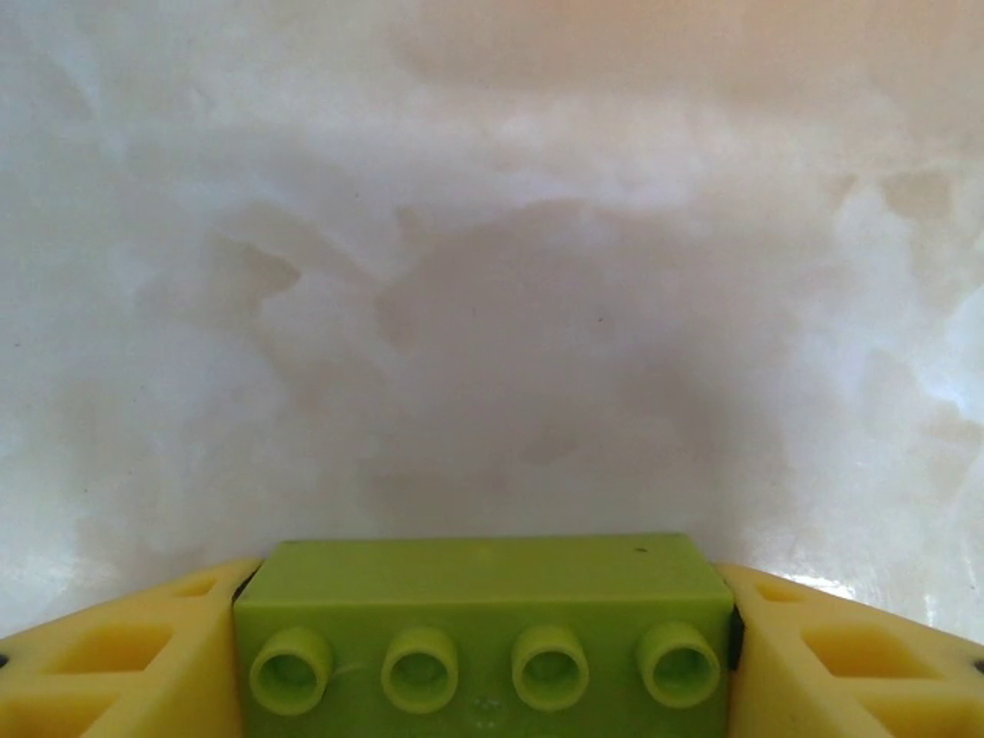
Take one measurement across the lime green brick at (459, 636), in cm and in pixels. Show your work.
Real size ≈ 6.1 cm
Edge pixels: (237, 636), (726, 636)
Size in the image = 726 - 237 = 489 px
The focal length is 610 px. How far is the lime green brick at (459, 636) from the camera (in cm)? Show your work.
Depth = focal length · real size / size in the image = 610 · 6.1 / 489 = 7.6 cm
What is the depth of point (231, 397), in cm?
9.0
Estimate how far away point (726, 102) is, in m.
0.084
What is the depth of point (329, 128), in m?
0.084
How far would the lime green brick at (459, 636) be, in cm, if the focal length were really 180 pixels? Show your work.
Depth = focal length · real size / size in the image = 180 · 6.1 / 489 = 2.2 cm
